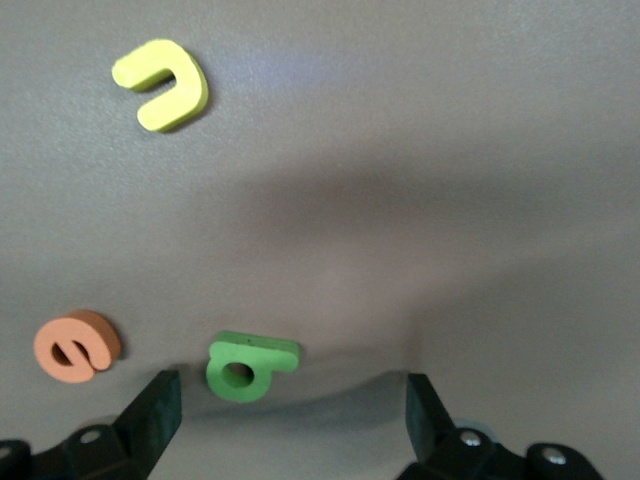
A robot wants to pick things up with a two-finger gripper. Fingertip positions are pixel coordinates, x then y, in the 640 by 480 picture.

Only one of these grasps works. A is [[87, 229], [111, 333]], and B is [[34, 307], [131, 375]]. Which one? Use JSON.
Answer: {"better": "B", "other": "finger_hits_object"}

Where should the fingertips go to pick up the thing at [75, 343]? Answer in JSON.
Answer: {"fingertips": [[34, 295], [125, 388]]}

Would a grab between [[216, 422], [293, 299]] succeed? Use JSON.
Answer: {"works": true}

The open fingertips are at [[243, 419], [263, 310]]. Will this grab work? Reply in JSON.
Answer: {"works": true}

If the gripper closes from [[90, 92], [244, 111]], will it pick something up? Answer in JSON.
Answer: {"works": true}

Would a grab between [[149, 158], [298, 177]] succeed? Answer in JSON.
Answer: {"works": false, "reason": "misses"}

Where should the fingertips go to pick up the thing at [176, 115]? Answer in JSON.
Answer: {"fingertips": [[109, 120], [232, 51]]}

